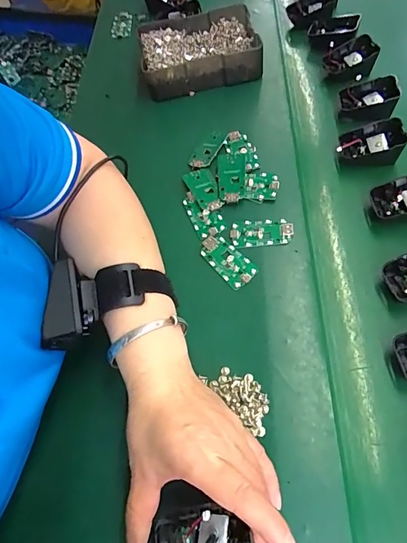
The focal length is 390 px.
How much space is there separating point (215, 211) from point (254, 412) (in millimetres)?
211

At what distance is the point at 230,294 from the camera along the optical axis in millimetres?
379

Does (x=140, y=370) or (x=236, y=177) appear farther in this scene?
(x=236, y=177)

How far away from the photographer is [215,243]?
1.319ft

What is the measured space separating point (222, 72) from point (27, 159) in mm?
340

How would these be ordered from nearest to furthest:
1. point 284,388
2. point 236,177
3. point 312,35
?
point 284,388 → point 236,177 → point 312,35

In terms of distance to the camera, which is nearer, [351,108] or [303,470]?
[303,470]

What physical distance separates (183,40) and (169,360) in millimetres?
473

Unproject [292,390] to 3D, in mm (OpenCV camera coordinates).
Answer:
(76, 100, 325)

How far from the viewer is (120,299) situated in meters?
0.297

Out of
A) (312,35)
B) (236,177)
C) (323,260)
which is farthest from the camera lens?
(312,35)

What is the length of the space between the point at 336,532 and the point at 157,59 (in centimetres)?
55.9

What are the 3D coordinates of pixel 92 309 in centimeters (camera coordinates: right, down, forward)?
(-8.7, 3.0, 31.2)

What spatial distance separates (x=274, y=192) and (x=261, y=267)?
0.091m

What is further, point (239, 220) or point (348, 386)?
point (239, 220)

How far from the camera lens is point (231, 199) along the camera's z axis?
1.377ft

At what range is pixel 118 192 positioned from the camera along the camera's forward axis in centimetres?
34.2

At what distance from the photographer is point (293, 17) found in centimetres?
58.4

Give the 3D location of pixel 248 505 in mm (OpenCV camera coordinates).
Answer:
(26, 133, 222)

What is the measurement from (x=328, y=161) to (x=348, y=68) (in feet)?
0.518

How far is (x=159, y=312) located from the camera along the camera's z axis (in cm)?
30.3

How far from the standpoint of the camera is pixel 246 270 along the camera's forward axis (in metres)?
0.383

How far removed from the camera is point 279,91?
19.86 inches
